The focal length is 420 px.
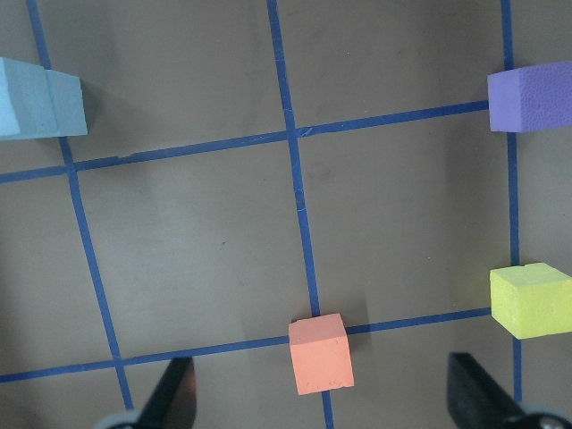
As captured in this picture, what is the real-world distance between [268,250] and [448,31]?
0.301 meters

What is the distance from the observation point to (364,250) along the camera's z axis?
476 millimetres

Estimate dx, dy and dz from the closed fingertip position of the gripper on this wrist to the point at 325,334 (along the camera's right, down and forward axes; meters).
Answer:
(0.028, 0.070, 0.281)

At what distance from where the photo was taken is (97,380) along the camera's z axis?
507 millimetres

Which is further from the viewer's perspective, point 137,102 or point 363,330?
point 363,330

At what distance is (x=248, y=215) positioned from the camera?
46.7 centimetres

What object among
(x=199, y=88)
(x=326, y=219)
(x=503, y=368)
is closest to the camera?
(x=199, y=88)

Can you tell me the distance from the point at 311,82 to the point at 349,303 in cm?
25.3

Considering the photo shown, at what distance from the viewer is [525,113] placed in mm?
381

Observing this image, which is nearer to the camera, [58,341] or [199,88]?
[199,88]

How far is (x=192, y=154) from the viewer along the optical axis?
45.2 cm

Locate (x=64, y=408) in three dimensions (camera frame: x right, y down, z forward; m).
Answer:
(-0.278, 0.242, 0.514)

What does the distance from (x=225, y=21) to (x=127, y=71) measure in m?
0.115

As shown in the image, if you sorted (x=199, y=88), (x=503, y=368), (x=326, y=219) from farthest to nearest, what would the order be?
(x=503, y=368) > (x=326, y=219) > (x=199, y=88)

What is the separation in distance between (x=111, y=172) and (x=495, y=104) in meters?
0.414

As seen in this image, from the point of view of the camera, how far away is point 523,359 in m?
0.506

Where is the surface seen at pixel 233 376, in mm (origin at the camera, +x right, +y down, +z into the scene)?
(-66, 198, 507)

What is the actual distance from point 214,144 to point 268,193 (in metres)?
0.079

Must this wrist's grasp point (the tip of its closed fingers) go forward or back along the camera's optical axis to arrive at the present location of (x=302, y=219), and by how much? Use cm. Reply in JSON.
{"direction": "forward", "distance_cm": 30.8}

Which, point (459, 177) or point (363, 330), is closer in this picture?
point (459, 177)

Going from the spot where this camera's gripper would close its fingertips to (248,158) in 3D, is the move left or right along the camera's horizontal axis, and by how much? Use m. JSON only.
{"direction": "left", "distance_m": 0.054}

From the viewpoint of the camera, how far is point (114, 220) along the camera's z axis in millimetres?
466

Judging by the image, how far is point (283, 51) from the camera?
431 mm

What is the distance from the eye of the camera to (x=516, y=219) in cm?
47.0

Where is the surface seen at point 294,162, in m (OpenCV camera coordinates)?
(0.007, -0.057, 0.455)

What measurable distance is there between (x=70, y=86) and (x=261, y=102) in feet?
0.630

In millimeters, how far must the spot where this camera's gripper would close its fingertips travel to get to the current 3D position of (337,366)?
296
